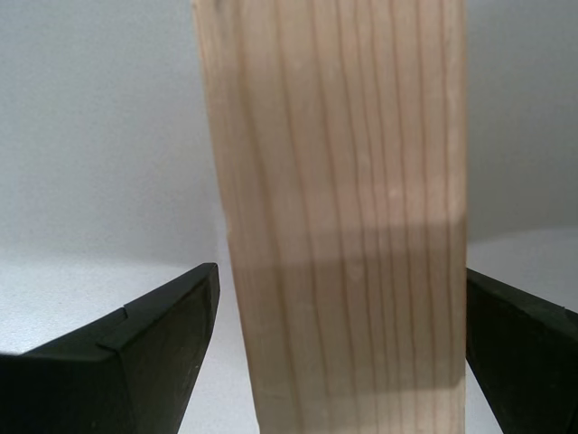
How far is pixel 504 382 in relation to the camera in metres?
0.078

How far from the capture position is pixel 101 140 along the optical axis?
0.360 ft

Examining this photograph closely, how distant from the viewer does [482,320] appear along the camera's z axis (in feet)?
0.280

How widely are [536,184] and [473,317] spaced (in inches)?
2.14

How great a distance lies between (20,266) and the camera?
119 mm

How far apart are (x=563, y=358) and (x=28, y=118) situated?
0.485 feet

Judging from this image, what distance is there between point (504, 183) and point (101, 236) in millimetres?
132

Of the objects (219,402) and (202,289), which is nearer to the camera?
(202,289)

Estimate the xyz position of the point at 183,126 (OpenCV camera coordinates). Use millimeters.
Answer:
(-35, -29, 109)

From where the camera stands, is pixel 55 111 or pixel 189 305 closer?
pixel 189 305

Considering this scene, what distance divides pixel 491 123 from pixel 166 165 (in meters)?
0.102

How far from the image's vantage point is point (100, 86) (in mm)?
106

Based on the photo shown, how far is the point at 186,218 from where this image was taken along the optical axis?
0.380 ft

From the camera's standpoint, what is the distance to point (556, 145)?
0.111m

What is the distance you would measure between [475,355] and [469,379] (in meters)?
0.052

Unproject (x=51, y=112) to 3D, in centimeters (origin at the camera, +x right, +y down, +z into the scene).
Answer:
(-7.5, -3.3, 10.8)

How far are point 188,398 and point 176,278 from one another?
1.14 inches

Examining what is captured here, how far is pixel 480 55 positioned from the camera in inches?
4.13

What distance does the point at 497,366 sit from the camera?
8.1 cm

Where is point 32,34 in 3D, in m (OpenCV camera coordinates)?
(-0.077, -0.054, 0.103)

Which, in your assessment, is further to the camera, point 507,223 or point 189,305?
point 507,223
